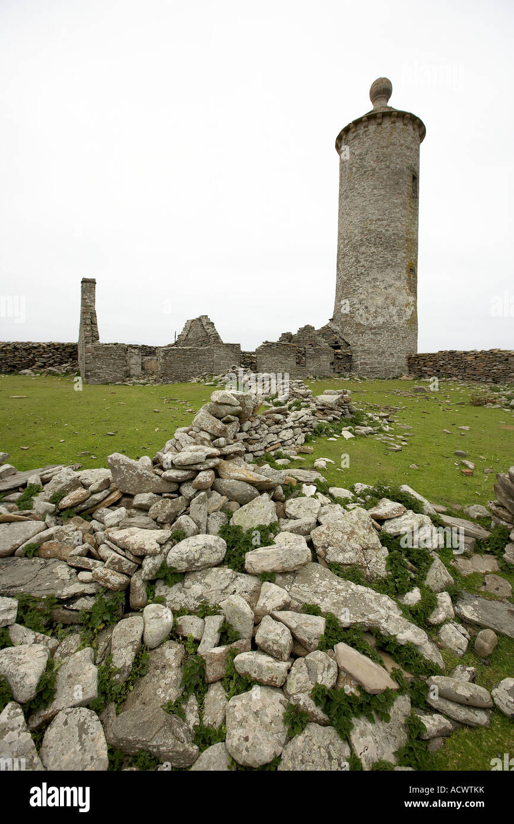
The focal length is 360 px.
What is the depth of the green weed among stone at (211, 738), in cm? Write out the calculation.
Edges: (193, 737), (225, 737)
Actual size ≈ 25.5 cm
Size in the image = 225 - 193 = 32 px
Distance from the camera = focal length · actual size / size in the image = 360 · 25.5 / 32 = 286.9 cm
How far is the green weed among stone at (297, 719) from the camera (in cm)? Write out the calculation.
Edges: (290, 702), (290, 739)
Actual size ≈ 29.7 cm
Size in the image = 739 - 702 = 37 px
Distance from the camera = focal length · actual size / size in the image = 360 · 29.7 / 37 = 289.0 cm
